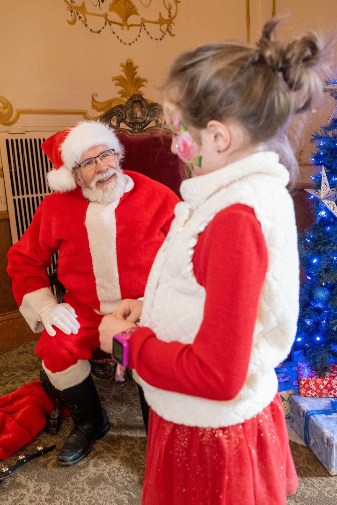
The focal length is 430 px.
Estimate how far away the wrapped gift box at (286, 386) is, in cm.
212.1
